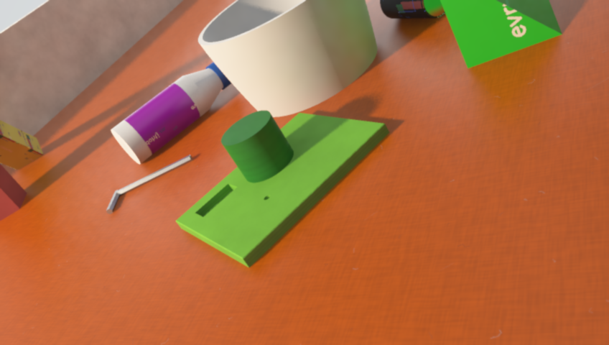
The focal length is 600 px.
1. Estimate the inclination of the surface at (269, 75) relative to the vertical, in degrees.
9
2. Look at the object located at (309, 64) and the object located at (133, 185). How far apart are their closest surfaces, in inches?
3
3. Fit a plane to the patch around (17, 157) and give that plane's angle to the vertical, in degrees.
45
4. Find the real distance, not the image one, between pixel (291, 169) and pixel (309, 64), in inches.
4
